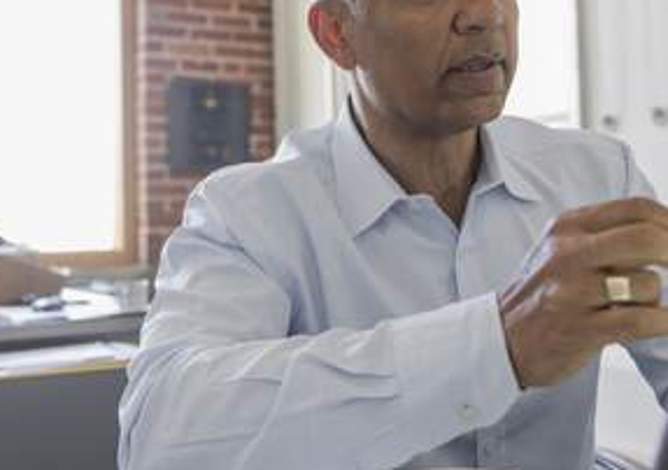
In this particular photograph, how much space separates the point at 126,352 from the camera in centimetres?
240

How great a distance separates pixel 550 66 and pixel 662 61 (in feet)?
1.74

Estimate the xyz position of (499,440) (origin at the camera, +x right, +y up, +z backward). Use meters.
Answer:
(0.19, -0.24, -1.19)

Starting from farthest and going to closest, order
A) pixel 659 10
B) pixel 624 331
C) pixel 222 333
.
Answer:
pixel 659 10 > pixel 222 333 > pixel 624 331

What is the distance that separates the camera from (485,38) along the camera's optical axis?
120 cm

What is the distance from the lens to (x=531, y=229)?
4.29 feet

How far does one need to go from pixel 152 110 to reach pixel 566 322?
413 cm

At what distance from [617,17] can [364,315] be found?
6.94ft

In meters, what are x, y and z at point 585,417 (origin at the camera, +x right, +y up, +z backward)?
(0.31, -0.22, -1.25)

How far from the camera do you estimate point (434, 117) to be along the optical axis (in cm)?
125

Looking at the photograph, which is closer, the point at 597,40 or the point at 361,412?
the point at 361,412

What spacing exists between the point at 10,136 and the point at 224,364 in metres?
3.92

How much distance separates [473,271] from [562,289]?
50 cm

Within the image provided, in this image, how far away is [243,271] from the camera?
3.76 ft

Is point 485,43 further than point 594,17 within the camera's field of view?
No

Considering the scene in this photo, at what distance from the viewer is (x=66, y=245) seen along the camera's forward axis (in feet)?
15.2

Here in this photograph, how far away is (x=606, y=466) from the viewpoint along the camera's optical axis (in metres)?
1.31

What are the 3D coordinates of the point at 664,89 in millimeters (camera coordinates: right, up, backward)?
(948, 419, -2860)

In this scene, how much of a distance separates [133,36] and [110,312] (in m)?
2.37

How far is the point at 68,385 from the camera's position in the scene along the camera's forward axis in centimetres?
219

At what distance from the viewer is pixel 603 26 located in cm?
307

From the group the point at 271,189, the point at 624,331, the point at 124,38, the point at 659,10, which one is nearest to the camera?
the point at 624,331
